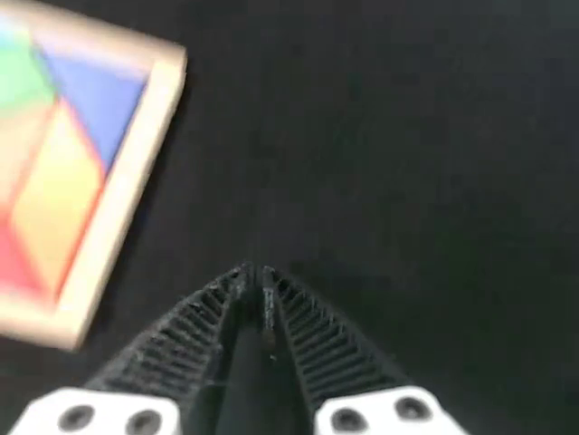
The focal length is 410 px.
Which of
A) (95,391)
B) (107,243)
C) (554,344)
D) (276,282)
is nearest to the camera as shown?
(95,391)

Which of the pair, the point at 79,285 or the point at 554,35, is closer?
the point at 79,285

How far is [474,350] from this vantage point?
0.161 metres

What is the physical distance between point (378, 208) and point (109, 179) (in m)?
0.106

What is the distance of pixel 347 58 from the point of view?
0.619ft

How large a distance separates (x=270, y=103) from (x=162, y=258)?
0.078 m

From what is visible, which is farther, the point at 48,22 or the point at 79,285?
the point at 48,22

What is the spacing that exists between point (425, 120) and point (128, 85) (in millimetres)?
128

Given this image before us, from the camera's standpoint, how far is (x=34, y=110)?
0.505 ft

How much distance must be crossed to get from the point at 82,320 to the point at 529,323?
0.559ft

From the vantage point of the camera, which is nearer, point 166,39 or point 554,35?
point 166,39

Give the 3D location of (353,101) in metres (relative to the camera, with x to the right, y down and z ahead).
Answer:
(0.031, -0.049, 0.183)

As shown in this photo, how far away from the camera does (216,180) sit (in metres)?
0.162

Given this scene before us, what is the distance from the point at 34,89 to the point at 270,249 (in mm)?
108

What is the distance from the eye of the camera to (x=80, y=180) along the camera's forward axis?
0.150 metres

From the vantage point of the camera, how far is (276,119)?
174mm

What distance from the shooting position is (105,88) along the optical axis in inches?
6.36

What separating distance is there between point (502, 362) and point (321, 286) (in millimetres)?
78

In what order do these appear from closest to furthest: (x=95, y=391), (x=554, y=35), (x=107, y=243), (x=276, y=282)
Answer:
(x=95, y=391) → (x=276, y=282) → (x=107, y=243) → (x=554, y=35)

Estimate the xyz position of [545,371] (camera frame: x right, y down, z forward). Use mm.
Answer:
(105, 64, 164)

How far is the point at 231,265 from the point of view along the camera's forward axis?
0.154m

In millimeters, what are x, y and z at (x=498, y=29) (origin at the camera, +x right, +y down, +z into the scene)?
(109, -92, 209)

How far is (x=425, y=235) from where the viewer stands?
171 millimetres
